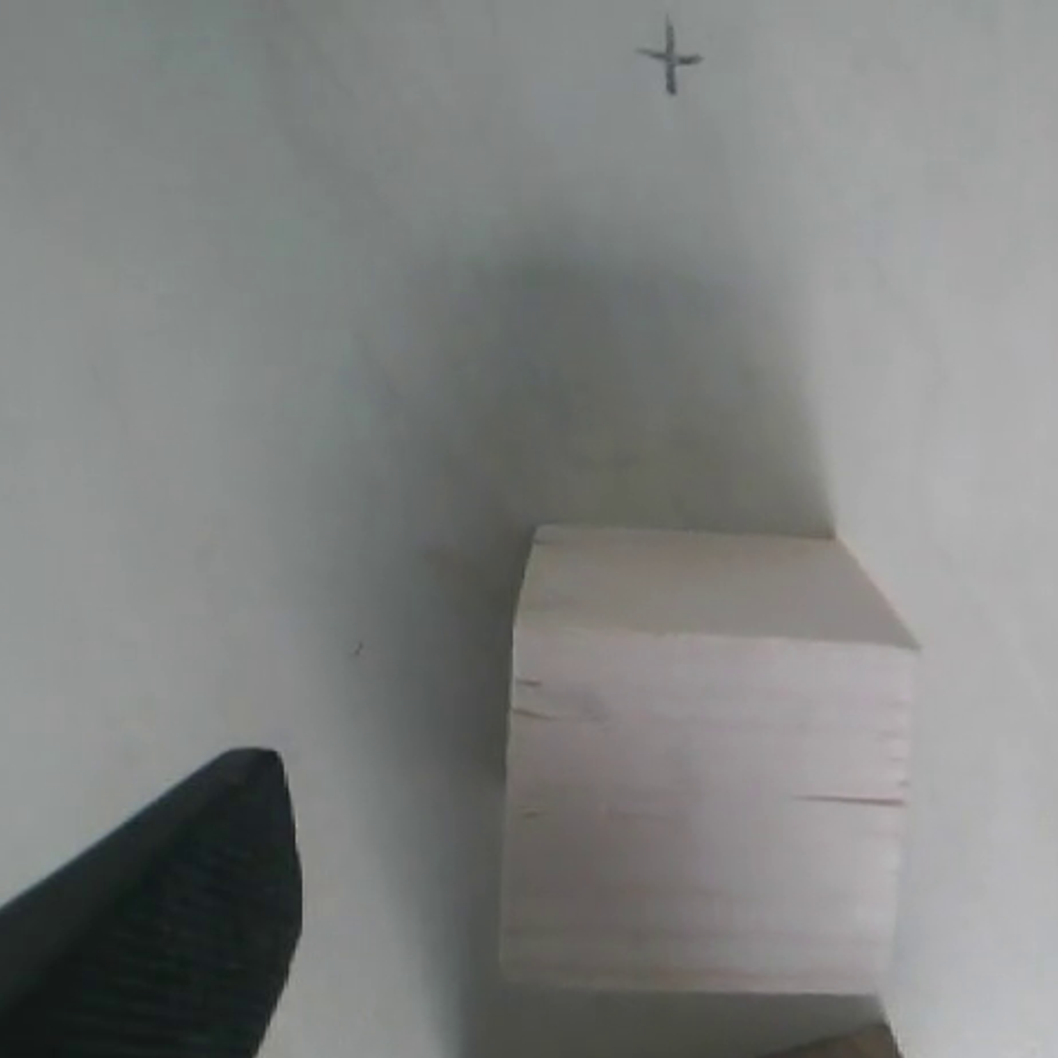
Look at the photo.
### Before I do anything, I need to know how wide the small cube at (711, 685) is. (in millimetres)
The true width of the small cube at (711, 685) is 49 millimetres.

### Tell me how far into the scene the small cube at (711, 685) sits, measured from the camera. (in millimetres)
Relative to the camera, the small cube at (711, 685) sits at a depth of 136 millimetres.

